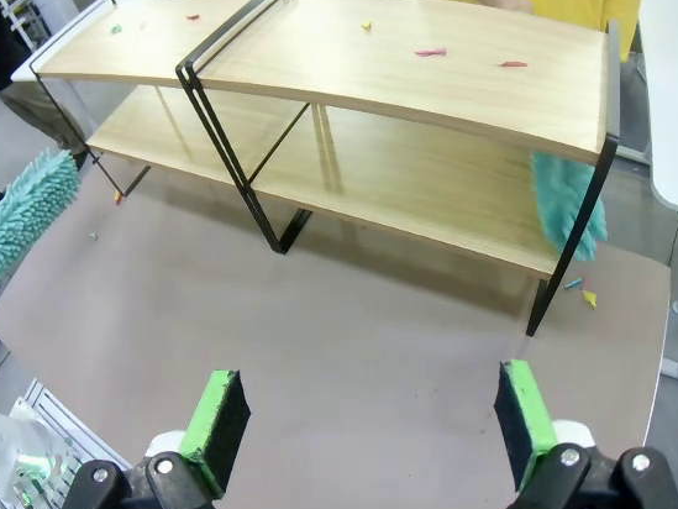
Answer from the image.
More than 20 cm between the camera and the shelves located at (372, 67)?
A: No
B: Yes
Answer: B
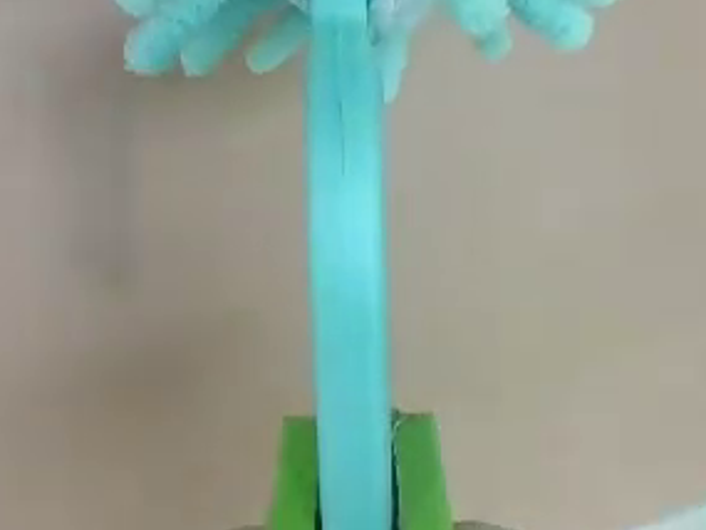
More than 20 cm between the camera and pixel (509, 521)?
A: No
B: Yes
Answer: B
